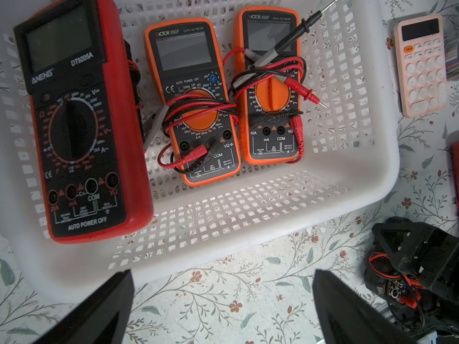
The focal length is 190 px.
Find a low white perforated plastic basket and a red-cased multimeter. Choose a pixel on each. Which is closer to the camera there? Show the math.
Low white perforated plastic basket: pixel (363, 191), depth ≈ 20.6 cm
Red-cased multimeter: pixel (79, 125), depth ≈ 14.8 cm
Compare the depths: 14.8 < 20.6
Answer: red-cased multimeter
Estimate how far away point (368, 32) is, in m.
0.191
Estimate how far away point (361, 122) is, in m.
0.220
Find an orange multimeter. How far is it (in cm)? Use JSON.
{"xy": [198, 101], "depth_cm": 20.9}
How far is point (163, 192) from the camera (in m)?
0.258
